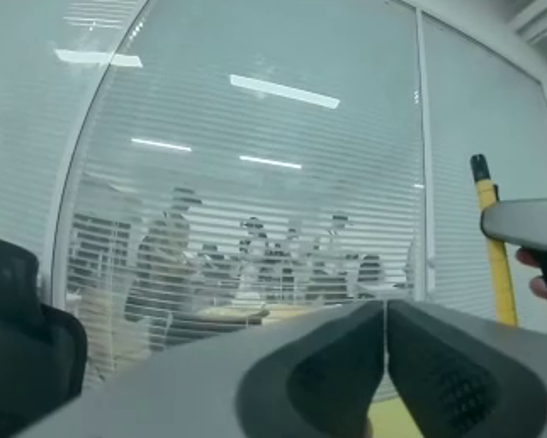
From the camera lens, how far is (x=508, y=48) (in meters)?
0.882

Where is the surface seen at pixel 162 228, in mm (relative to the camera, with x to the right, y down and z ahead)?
(-283, 27, 694)

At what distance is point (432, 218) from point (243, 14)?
37.98 inches

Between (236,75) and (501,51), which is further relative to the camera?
(501,51)

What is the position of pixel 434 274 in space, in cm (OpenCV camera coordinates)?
(49.3, 19.8, 71.0)

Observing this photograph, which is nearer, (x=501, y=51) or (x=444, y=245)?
(x=444, y=245)

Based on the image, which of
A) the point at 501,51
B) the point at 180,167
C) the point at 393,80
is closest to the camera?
the point at 180,167

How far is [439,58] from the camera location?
2.671ft

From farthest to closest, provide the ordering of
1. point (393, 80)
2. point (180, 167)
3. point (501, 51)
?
point (501, 51) > point (393, 80) > point (180, 167)

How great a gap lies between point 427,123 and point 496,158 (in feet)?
1.351

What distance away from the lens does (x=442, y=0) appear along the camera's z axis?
85.9cm

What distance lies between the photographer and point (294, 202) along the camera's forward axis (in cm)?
72.0

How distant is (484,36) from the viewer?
866 millimetres

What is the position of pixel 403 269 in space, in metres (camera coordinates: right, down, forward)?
(0.383, 0.168, 0.719)

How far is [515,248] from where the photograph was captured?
0.751m

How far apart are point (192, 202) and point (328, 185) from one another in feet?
1.206

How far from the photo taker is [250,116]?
2.405 feet

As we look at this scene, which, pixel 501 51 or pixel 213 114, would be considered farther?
pixel 501 51

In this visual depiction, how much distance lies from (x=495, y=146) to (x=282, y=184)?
94.3 cm

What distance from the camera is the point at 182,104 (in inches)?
28.41

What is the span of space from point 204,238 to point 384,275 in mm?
508

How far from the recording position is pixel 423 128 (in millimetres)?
768

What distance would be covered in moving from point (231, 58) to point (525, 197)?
135.5cm
